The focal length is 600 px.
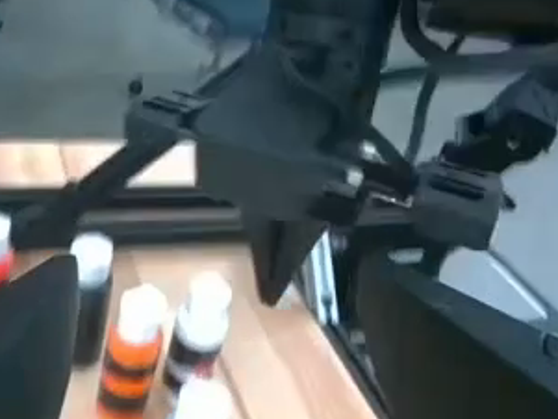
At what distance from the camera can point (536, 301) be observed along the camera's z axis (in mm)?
2171

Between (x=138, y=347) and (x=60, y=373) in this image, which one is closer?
(x=60, y=373)

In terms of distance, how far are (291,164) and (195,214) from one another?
1.229 feet

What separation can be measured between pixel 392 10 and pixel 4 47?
2.790 meters

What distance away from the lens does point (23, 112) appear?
2.197m

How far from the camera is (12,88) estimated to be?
233.0 centimetres

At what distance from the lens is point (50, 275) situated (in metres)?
0.089

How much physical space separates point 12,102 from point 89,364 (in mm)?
2106

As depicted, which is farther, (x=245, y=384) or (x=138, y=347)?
(x=245, y=384)

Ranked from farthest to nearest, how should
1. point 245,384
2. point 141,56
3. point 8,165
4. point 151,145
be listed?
point 141,56, point 8,165, point 245,384, point 151,145

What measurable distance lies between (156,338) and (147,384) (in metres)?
0.039

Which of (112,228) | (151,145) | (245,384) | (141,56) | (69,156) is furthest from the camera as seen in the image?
(141,56)

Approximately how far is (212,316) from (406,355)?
0.293 meters

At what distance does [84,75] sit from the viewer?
2.591 metres

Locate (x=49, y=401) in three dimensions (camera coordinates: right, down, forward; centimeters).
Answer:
(-3.2, 2.7, 8.2)

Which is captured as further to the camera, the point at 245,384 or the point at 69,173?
the point at 69,173

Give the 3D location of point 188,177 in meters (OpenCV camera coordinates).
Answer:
(-0.102, -0.036, 0.662)

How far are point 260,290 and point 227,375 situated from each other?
0.500 ft

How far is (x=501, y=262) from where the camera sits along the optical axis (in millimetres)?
2304

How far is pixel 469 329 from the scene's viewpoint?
8.2 cm

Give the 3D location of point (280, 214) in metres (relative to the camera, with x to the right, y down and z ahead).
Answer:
(0.000, 0.002, 0.238)

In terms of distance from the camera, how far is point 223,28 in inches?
91.09

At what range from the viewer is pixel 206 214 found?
0.591 m
